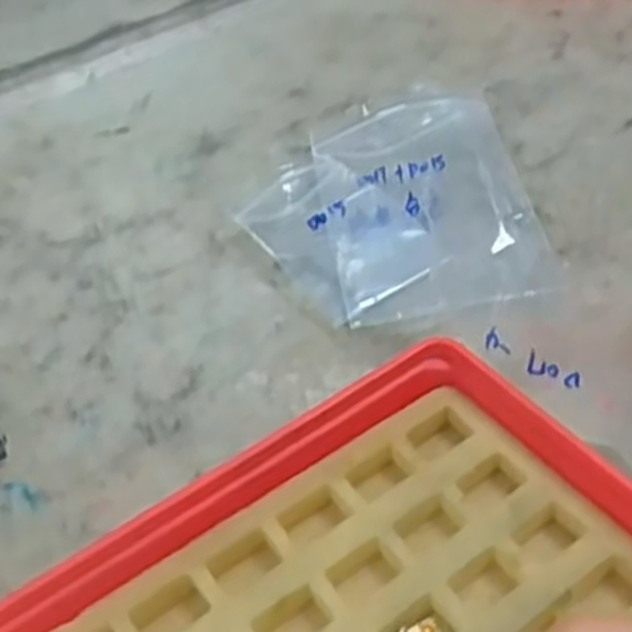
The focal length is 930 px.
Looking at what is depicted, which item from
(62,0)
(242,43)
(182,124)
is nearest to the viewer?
(182,124)

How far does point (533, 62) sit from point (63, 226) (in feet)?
0.859

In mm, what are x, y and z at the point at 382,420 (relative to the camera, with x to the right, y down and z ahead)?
(22, 35, 305)

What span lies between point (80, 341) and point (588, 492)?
0.687ft

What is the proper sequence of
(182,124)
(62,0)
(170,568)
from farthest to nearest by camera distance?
(62,0)
(182,124)
(170,568)

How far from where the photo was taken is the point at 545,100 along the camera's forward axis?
0.477 m

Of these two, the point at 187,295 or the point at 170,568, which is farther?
the point at 187,295

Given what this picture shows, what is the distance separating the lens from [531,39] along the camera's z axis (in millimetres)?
525

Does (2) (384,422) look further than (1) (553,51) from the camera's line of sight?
No

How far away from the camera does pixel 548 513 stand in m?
0.277

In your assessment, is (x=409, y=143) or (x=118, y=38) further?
(x=118, y=38)

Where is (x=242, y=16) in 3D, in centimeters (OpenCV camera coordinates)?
(-4.2, -17.7, 57.2)

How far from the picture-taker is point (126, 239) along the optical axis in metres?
0.426

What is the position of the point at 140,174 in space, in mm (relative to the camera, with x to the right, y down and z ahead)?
(-82, -67, 463)

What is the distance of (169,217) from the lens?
0.436 metres

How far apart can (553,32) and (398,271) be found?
0.226 metres

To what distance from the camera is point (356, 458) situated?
0.295 meters

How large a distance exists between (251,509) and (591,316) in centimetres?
16.1

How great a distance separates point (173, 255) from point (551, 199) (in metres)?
0.171

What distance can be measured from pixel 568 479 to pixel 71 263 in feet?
0.786

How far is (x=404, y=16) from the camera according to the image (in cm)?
55.3

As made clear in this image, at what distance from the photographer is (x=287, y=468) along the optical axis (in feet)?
0.965

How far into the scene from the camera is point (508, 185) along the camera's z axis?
1.369ft
